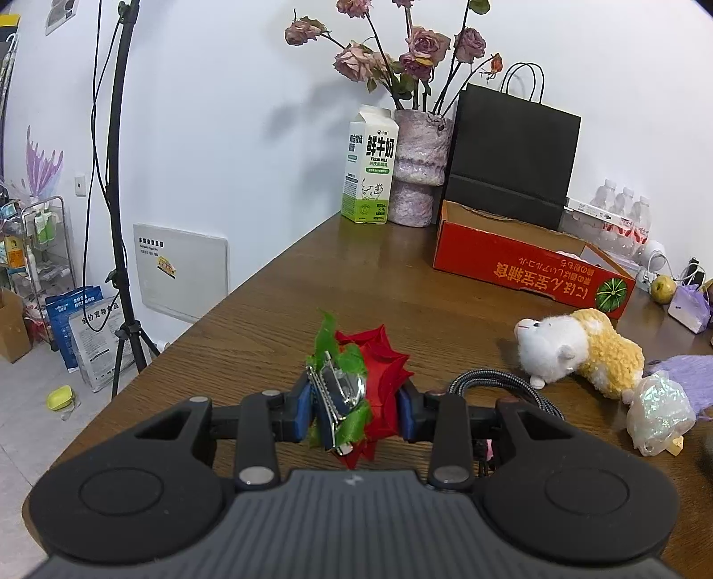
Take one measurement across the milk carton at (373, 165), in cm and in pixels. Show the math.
Actual size ≈ 9.2 cm
Edge pixels: (346, 161), (393, 168)
Size in pixels = √((393 - 346)² + (168 - 161)²) = 48 px
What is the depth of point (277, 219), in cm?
85.6
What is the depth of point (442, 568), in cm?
3.6
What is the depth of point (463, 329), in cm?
32.3
